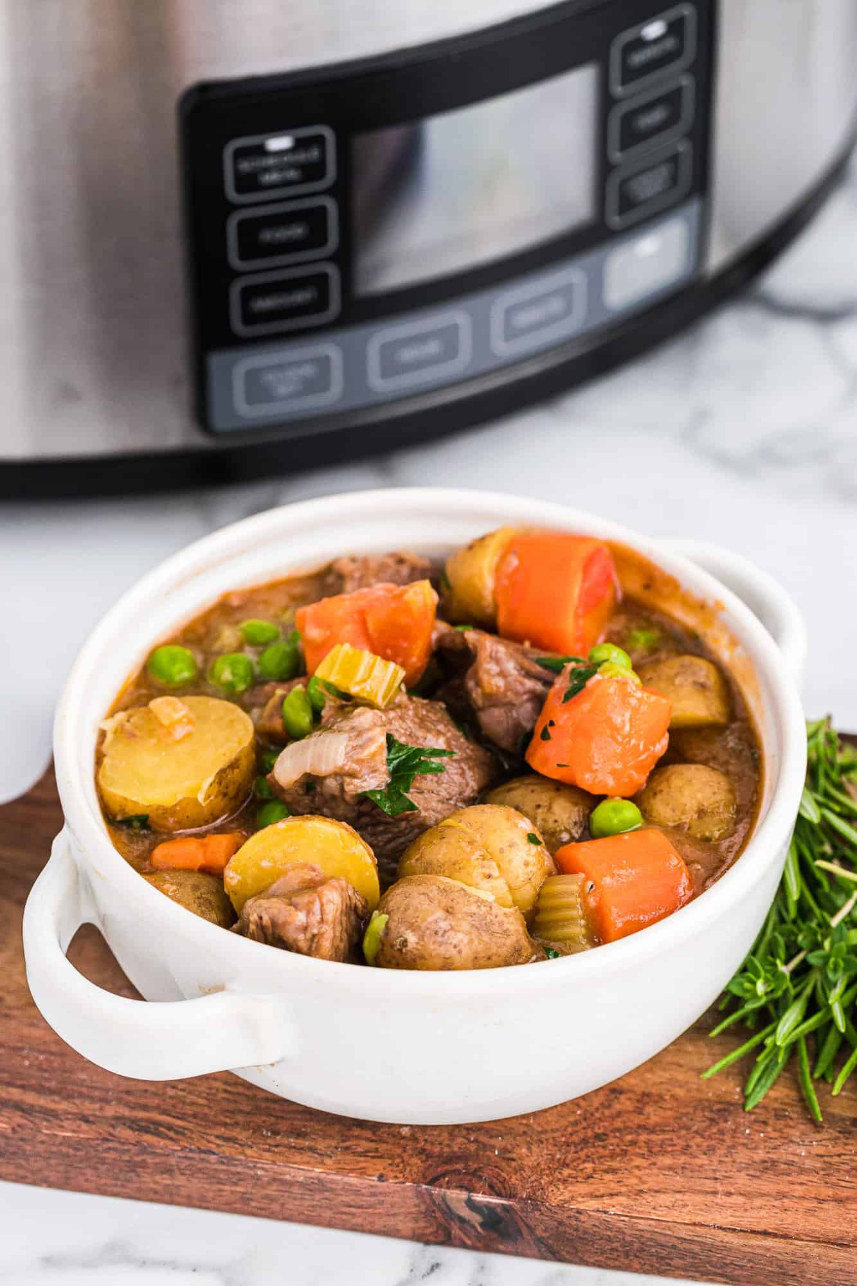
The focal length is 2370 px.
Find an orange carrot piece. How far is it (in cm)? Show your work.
Pixel: (600, 734)
Edges: (526, 748), (668, 723)
Size in the image = √((668 - 526)² + (748 - 723)²) = 144 px
Physical size ≈ 3.0 cm
Distance = focal length × physical size / size in the image = 2370 × 3.0 / 144 = 49.4 cm
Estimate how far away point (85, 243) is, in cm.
58.9
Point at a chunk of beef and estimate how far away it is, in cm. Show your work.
Pixel: (371, 773)
Edges: (273, 786), (494, 760)
Size in the image = √((494 - 273)² + (786 - 760)²) = 223 px
Physical size ≈ 4.7 cm
Distance = focal length × physical size / size in the image = 2370 × 4.7 / 223 = 50.0 cm
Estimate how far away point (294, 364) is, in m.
0.625
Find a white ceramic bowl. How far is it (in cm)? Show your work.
Pixel: (351, 1003)
Edges: (30, 945), (795, 797)
Size in the image = √((795 - 30)² + (945 - 797)²) = 779 px
Physical size ≈ 15.0 cm
Distance = focal length × physical size / size in the image = 2370 × 15.0 / 779 = 45.6 cm
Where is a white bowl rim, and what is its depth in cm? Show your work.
Pixel: (435, 981)
Edges: (54, 734), (800, 775)
Size in the image = √((800 - 54)² + (775 - 734)²) = 747 px
Physical size ≈ 14.8 cm
Distance = focal length × physical size / size in the image = 2370 × 14.8 / 747 = 47.0 cm
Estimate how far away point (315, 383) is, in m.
0.631
